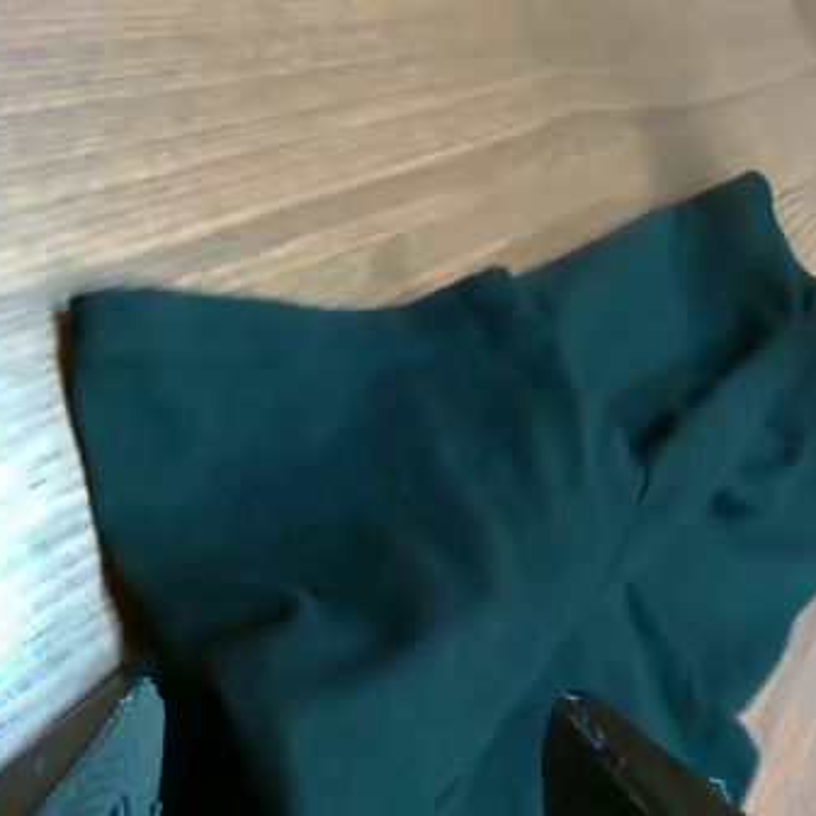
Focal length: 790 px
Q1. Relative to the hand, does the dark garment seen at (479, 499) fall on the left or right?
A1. right

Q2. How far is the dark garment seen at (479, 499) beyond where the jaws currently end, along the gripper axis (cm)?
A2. about 11.8 cm

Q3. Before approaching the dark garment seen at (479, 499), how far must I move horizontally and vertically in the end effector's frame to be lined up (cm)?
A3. right 3.4 cm, down 3.8 cm

